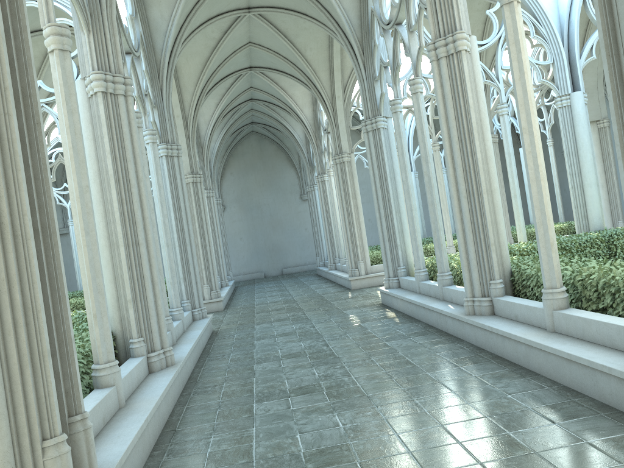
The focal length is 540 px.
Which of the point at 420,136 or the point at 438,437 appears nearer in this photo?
the point at 438,437

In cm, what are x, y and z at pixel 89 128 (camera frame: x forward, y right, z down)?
(671, -276, -131)

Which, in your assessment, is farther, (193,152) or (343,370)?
(193,152)

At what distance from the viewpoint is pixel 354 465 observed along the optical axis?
3.95 m

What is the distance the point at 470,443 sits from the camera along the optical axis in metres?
4.04

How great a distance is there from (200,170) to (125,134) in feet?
43.7

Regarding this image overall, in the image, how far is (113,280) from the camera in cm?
670

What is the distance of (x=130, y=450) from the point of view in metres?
4.06

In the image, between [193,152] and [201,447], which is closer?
[201,447]

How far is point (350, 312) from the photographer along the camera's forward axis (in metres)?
11.5

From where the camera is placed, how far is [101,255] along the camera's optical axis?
265 inches

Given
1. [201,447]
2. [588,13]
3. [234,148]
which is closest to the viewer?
[201,447]

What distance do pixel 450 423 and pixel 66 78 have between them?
4692 millimetres

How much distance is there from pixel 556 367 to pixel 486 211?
2.46 m

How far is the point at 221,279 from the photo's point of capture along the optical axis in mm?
20441

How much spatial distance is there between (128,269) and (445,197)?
479 inches

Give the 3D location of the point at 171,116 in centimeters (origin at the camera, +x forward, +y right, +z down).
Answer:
(1147, -298, -250)

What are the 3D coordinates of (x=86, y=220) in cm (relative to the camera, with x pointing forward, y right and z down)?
(515, -215, -13)

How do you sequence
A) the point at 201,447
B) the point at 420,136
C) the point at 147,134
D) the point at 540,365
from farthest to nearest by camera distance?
the point at 147,134 > the point at 420,136 > the point at 540,365 > the point at 201,447

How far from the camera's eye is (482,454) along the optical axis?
12.5 ft

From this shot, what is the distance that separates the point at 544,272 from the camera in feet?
18.5

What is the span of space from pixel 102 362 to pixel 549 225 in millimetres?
4658

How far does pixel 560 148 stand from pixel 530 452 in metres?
26.2
